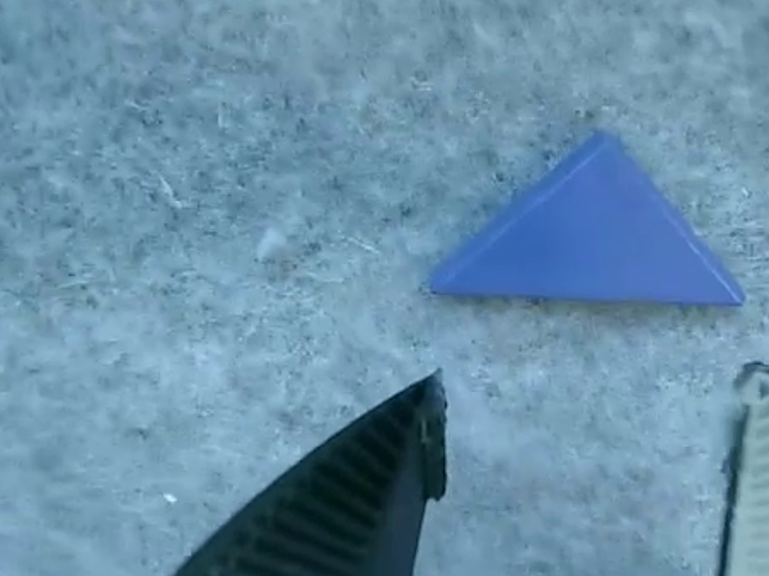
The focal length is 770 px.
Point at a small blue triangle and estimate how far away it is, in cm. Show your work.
Position in the image: (595, 232)
Endpoints: (587, 298), (593, 137)
Size in the image = √((593 − 587)² + (298 − 137)²) = 161 px
Actual size ≈ 3.2 cm
Distance from the camera = focal length × actual size / size in the image = 770 × 3.2 / 161 = 15.3 cm
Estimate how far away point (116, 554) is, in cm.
19.0
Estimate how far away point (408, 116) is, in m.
0.149
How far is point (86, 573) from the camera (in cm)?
19.3
